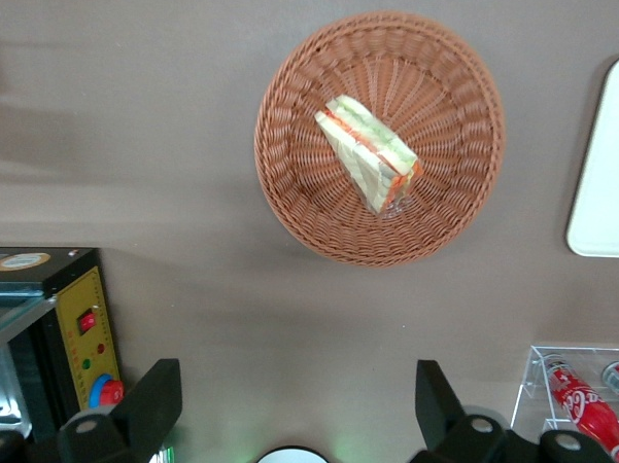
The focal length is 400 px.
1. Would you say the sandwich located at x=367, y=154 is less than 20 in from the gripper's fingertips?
Yep.
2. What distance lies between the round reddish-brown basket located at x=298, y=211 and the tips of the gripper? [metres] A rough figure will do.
About 0.36 m from the round reddish-brown basket located at x=298, y=211.
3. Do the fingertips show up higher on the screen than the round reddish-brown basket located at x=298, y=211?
Nope.
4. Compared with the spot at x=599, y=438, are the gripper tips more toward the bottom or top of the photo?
The gripper tips are nearer the top of the photo than the spot at x=599, y=438.
